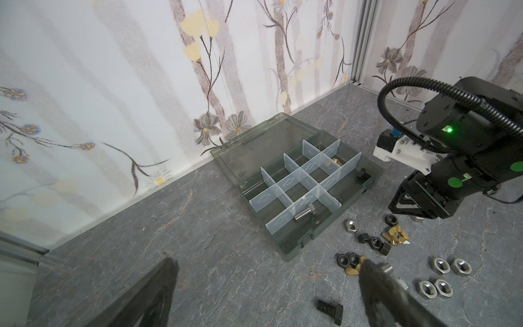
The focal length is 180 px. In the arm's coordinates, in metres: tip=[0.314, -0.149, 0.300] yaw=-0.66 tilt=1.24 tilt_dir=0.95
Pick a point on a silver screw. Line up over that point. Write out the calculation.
Silver screw: pixel (309, 210)
Going straight down, the gripper lands at: (285, 323)
Gap right in the image ≈ 0.067 m
Gap up in the image ≈ 0.181 m
Image right, in the arm's axes = (cos(yaw), sin(yaw)) = (cos(-0.66), sin(-0.66)) = (0.790, -0.613)
Image up, in the arm's axes = (-sin(yaw), cos(yaw)) = (0.613, 0.790)
Move = gap right × image right + gap up × image up = 0.067 × (0.790, -0.613) + 0.181 × (0.613, 0.790) = (0.164, 0.102) m
New position = tip + move = (0.314, -0.149) + (0.164, 0.102) = (0.478, -0.047) m
Length of the move = √(0.164² + 0.102²) = 0.193 m
Lined up before the move (within 0.02 m)? 0.193 ≥ 0.02, so no
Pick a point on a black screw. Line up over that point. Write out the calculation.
Black screw: pixel (335, 311)
Going straight down, the gripper lands at: (285, 323)
Gap right in the image ≈ 0.081 m
Gap up in the image ≈ 0.013 m
Image right, in the arm's axes = (cos(yaw), sin(yaw)) = (cos(-0.66), sin(-0.66)) = (0.790, -0.613)
Image up, in the arm's axes = (-sin(yaw), cos(yaw)) = (0.613, 0.790)
Move = gap right × image right + gap up × image up = 0.081 × (0.790, -0.613) + 0.013 × (0.613, 0.790) = (0.072, -0.039) m
New position = tip + move = (0.314, -0.149) + (0.072, -0.039) = (0.386, -0.188) m
Length of the move = √(0.072² + (-0.039)²) = 0.082 m
Lined up before the move (within 0.02 m)? 0.082 ≥ 0.02, so no
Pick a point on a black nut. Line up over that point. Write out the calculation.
Black nut: pixel (391, 219)
Going straight down, the gripper lands at: (285, 323)
Gap right in the image ≈ 0.240 m
Gap up in the image ≈ 0.161 m
Image right, in the arm's axes = (cos(yaw), sin(yaw)) = (cos(-0.66), sin(-0.66)) = (0.790, -0.613)
Image up, in the arm's axes = (-sin(yaw), cos(yaw)) = (0.613, 0.790)
Move = gap right × image right + gap up × image up = 0.240 × (0.790, -0.613) + 0.161 × (0.613, 0.790) = (0.288, -0.020) m
New position = tip + move = (0.314, -0.149) + (0.288, -0.020) = (0.602, -0.169) m
Length of the move = √(0.288² + (-0.020)²) = 0.289 m
Lined up before the move (within 0.02 m)? 0.289 ≥ 0.02, so no
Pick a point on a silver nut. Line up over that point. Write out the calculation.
Silver nut: pixel (460, 266)
Going straight down, the gripper lands at: (285, 323)
Gap right in the image ≈ 0.322 m
Gap up in the image ≈ 0.071 m
Image right, in the arm's axes = (cos(yaw), sin(yaw)) = (cos(-0.66), sin(-0.66)) = (0.790, -0.613)
Image up, in the arm's axes = (-sin(yaw), cos(yaw)) = (0.613, 0.790)
Move = gap right × image right + gap up × image up = 0.322 × (0.790, -0.613) + 0.071 × (0.613, 0.790) = (0.298, -0.141) m
New position = tip + move = (0.314, -0.149) + (0.298, -0.141) = (0.612, -0.290) m
Length of the move = √(0.298² + (-0.141)²) = 0.330 m
Lined up before the move (within 0.02 m)? 0.330 ≥ 0.02, so no
